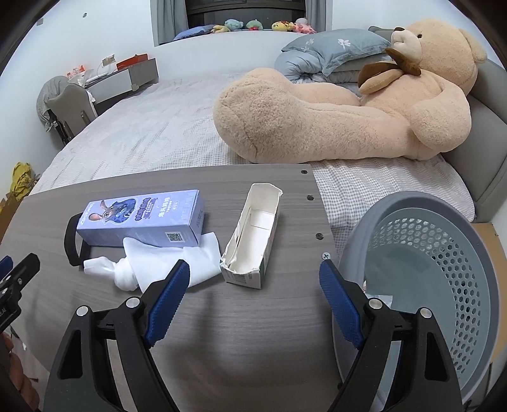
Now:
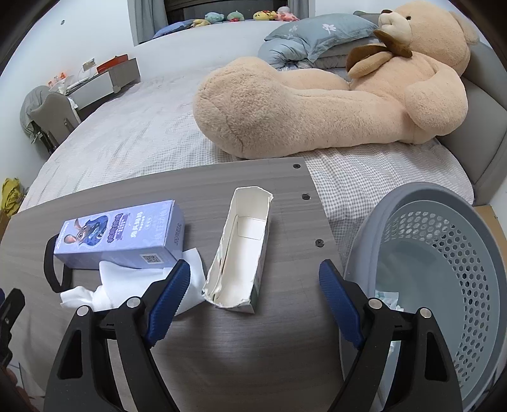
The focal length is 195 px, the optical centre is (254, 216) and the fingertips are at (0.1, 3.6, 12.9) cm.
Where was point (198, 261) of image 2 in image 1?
[215, 242]
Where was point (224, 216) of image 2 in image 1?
[238, 208]
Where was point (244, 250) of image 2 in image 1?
[255, 236]
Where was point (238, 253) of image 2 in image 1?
[249, 238]
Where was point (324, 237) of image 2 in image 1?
[323, 232]
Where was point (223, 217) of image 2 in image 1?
[237, 209]
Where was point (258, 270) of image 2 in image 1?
[267, 251]
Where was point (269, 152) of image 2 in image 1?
[280, 160]
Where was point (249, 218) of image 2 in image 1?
[261, 212]
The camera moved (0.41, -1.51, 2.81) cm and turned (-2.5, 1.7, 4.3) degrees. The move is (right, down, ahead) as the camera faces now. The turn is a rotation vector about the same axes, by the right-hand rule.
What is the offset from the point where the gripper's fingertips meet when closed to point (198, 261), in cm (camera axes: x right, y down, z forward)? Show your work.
Same point in image 1: (215, 242)
Lens distortion: small
With the camera's turn undone = (215, 242) rotated by (2.5, -1.7, -4.3) degrees = (211, 237)
Parallax in y = 237 - 261 = -24 px
Pixels from centre = 237 - 216 = 21 px
Depth = (focal length * move down - pixels from centre * move ahead) / parallax = (195 * (-1.51) - 21 * 2.81) / (-24) = (-294.45 - 59.01) / (-24) = -353.46 / (-24) = 14.7 cm
Right of the camera ~ -4.5 cm
Down from the camera ~ 3.5 cm
Offset = (right, down, depth) - fingertips = (-4.5, 3.5, 14.7) - (0.1, 3.6, 12.9) = (-4.6, -0.1, 1.8) cm
Is that point where the fingertips would close? no
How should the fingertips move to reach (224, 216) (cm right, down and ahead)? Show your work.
Same point in image 1: (238, 208)
Lens distortion: small
With the camera's turn undone = (238, 208) rotated by (2.5, -1.7, -4.3) degrees = (231, 201)
Parallax in y = 201 - 216 = -15 px
Pixels from centre = 201 - 216 = -15 px
Depth = (focal length * move down - pixels from centre * move ahead) / parallax = (195 * (-1.51) - (-15) * 2.81) / (-15) = (-294.45 - (-42.15)) / (-15) = -252.3 / (-15) = 16.8 cm
Right of the camera = (x - centre x) * depth / focal length = (224 - 254) * 16.8 / 195 = -2.6 cm
Down from the camera = (y - centre y) * depth / focal length = (216 - 216) * 16.8 / 195 = 0.0 cm
Offset = (right, down, depth) - fingertips = (-2.6, 0.0, 16.8) - (0.1, 3.6, 12.9) = (-2.7, -3.6, 3.9) cm
Is that point where the fingertips would close? no
